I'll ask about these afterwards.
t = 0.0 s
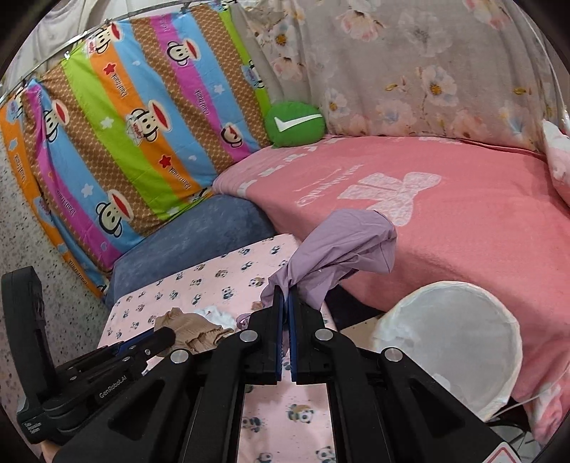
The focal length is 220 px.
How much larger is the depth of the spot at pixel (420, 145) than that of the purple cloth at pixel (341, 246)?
57.4 cm.
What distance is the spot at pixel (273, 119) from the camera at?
116.2 cm.
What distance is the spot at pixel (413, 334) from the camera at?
33.9 cm.
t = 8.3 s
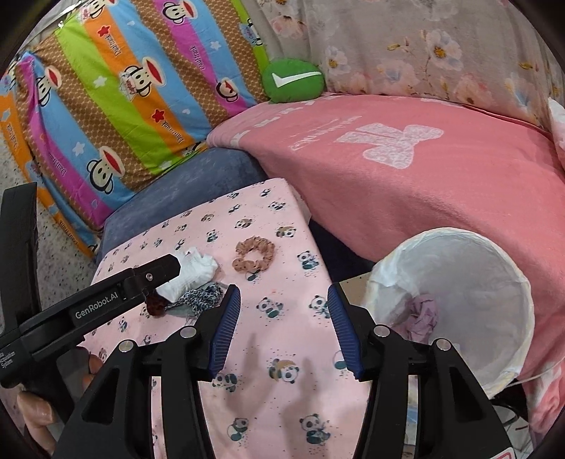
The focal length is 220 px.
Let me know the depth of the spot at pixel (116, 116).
63.3 cm.
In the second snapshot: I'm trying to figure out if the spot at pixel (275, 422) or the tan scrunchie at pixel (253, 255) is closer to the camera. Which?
The spot at pixel (275, 422).
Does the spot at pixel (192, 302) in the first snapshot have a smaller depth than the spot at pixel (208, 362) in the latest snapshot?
No.
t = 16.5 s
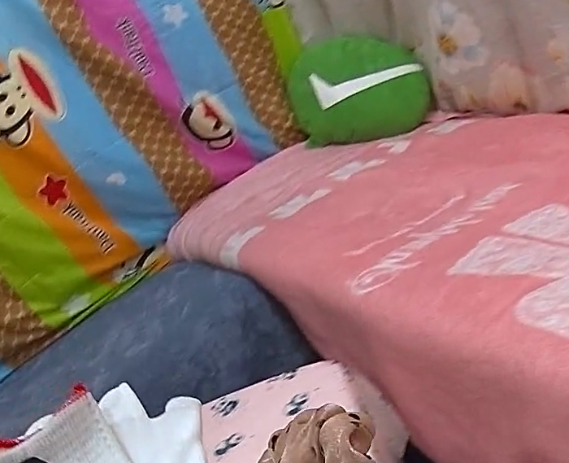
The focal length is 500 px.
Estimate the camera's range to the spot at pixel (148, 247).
115.1 cm.
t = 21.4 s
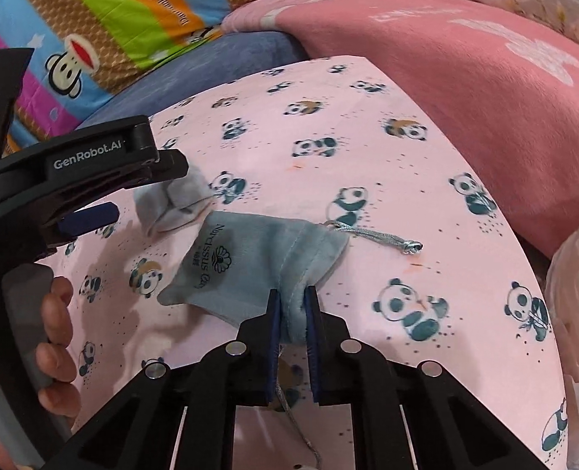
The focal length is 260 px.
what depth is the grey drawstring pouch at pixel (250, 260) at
13.3 cm.
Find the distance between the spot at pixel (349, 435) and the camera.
8.7 cm.
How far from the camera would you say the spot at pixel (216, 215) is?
15.2 cm.
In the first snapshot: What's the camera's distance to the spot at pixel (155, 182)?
89.6 cm.
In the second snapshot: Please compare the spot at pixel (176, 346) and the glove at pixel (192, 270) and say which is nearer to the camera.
The spot at pixel (176, 346).
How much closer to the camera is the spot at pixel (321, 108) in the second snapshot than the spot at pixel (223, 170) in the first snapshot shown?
36.0 cm.
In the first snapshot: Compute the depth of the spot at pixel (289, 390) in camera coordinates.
25.8 cm.
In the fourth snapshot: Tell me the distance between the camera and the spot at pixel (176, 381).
6.5 cm.
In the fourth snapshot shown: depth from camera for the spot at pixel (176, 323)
14.0 cm.
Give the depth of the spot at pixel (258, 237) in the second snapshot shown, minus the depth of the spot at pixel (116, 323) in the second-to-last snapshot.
-61.8 cm.
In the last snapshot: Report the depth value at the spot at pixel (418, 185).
15.0 cm.
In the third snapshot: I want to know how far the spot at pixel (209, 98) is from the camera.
117.3 cm.
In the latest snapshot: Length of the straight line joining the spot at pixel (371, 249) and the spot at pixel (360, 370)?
8.0 cm.
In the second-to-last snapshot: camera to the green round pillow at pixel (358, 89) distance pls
120.6 cm.
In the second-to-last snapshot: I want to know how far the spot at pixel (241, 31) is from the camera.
120.2 cm.
